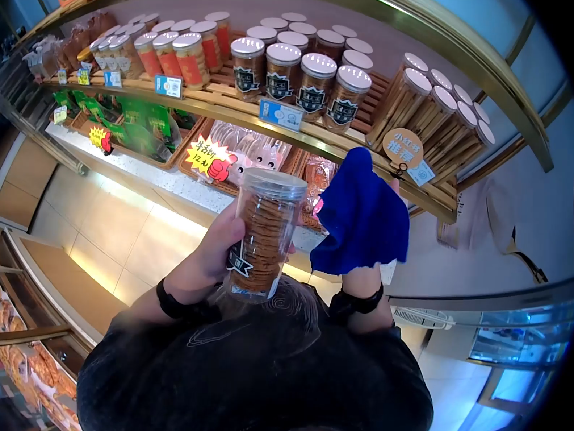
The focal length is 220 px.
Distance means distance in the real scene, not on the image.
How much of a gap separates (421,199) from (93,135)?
49.13 inches

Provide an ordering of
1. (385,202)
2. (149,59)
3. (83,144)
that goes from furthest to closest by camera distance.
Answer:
(83,144)
(149,59)
(385,202)

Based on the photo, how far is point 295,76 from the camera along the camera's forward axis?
0.39m

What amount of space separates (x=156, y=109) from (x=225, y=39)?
0.38 meters

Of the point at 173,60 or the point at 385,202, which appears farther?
the point at 173,60

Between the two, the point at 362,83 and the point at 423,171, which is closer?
the point at 362,83

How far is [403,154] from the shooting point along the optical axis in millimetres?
405

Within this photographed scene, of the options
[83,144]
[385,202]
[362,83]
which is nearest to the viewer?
[385,202]

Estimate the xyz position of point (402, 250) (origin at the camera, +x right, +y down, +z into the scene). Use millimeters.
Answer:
(133, 39, 228)

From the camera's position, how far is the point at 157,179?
772 millimetres

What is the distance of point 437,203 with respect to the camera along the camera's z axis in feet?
1.55

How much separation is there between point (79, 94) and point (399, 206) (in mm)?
1419

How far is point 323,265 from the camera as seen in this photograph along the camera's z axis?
0.30m

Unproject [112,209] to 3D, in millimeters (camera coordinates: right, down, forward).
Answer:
(-1500, -43, 1499)

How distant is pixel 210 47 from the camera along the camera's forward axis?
15.61 inches

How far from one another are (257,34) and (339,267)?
450mm

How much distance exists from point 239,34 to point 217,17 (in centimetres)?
8.0

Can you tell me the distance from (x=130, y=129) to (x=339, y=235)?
783 mm

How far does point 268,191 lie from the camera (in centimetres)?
20.7

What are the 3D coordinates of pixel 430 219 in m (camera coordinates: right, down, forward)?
(0.724, 0.021, 0.953)

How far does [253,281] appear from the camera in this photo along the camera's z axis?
237 mm

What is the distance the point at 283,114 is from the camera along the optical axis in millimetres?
425

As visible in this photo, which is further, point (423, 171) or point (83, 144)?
point (83, 144)
